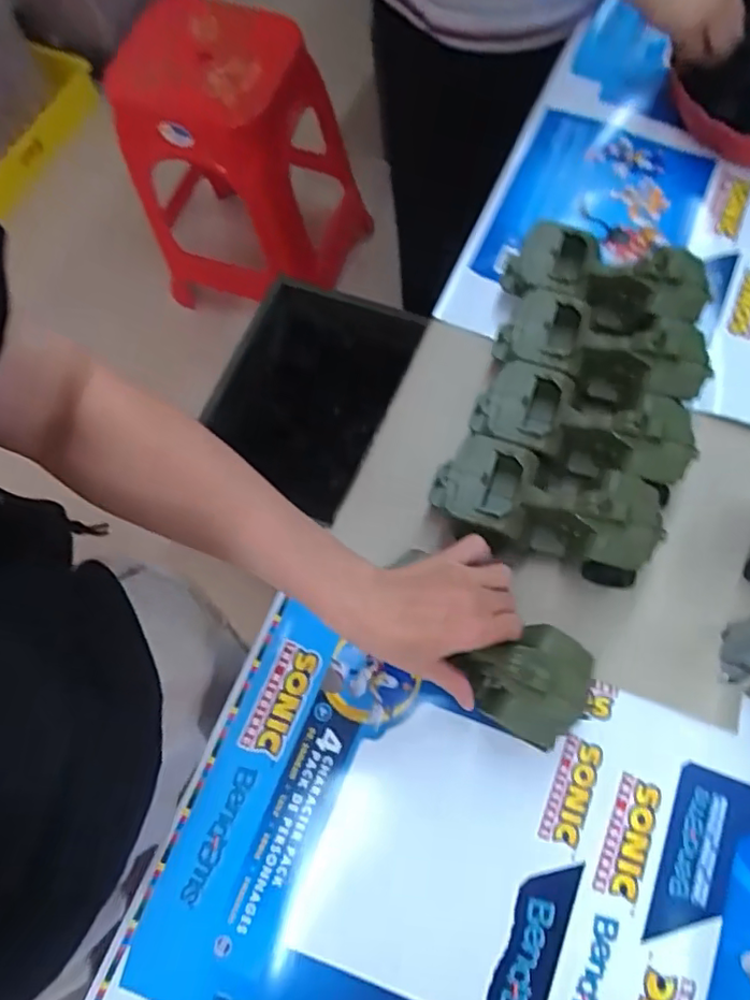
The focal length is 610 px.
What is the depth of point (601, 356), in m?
0.527
